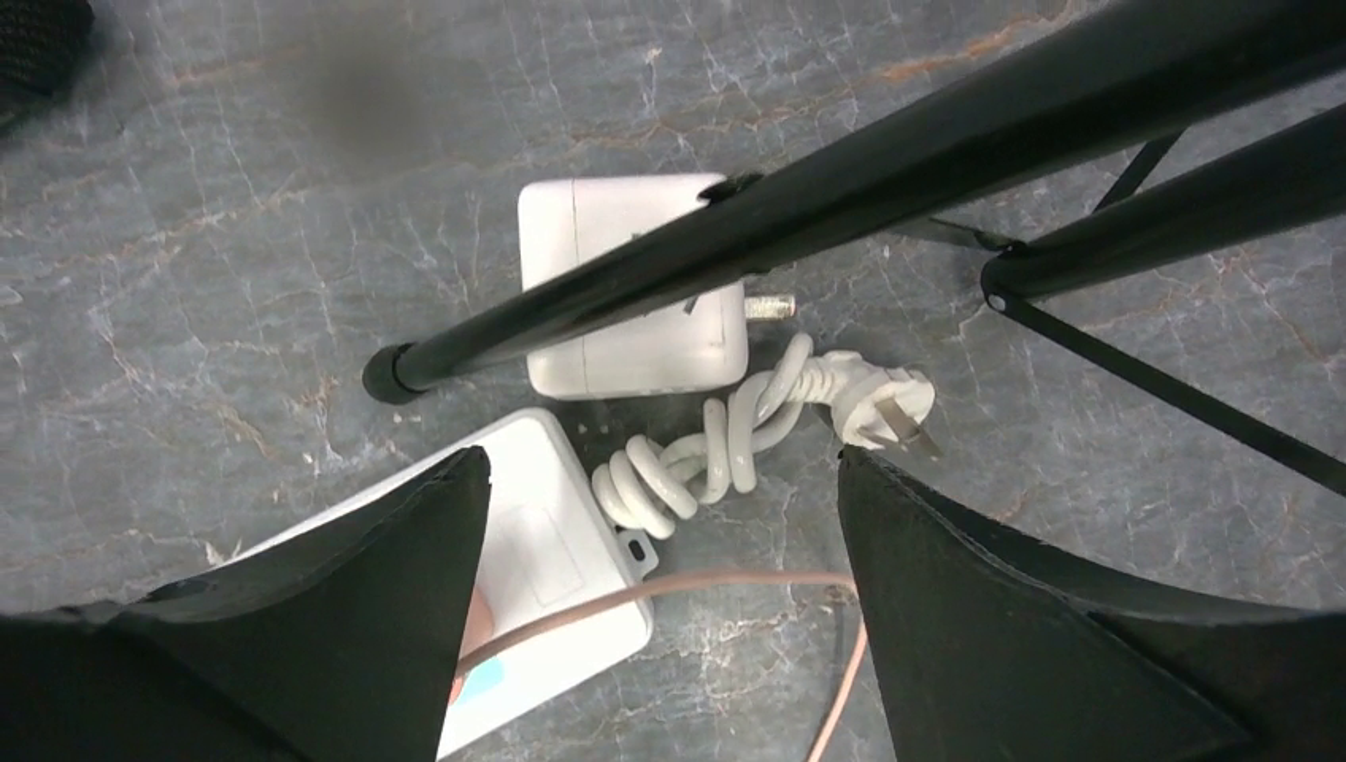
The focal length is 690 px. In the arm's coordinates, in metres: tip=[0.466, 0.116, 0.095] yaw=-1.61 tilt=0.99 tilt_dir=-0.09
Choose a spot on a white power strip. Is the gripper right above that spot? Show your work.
White power strip: pixel (557, 562)
Spot straight below the gripper: (653, 460)
Error right in the image ≈ -0.028 m
Error up in the image ≈ -0.029 m
Image right, in the arm's axes = (cos(yaw), sin(yaw)) = (cos(-1.61), sin(-1.61)) = (-0.039, -0.999)
Image up, in the arm's axes = (-sin(yaw), cos(yaw)) = (0.999, -0.039)
Move = error right × image right + error up × image up = -0.028 × (-0.039, -0.999) + (-0.029) × (0.999, -0.039) = (-0.028, 0.029) m
Target = tip + move = (0.466, 0.116) + (-0.028, 0.029) = (0.438, 0.145) m
Distance to move = √((-0.028)² + 0.029²) = 0.040 m
Lined up (within 0.02 m)? 0.040 ≥ 0.02, so no
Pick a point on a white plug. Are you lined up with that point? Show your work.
White plug: pixel (670, 353)
Spot straight below the gripper: (653, 460)
Error right in the image ≈ 0.003 m
Error up in the image ≈ 0.027 m
Image right, in the arm's axes = (cos(yaw), sin(yaw)) = (cos(-1.61), sin(-1.61)) = (-0.039, -0.999)
Image up, in the arm's axes = (-sin(yaw), cos(yaw)) = (0.999, -0.039)
Move = error right × image right + error up × image up = 0.003 × (-0.039, -0.999) + 0.027 × (0.999, -0.039) = (0.027, -0.004) m
Target = tip + move = (0.466, 0.116) + (0.027, -0.004) = (0.493, 0.112) m
Distance to move = √(0.027² + (-0.004)²) = 0.027 m
Lined up (within 0.02 m)? 0.027 ≥ 0.02, so no
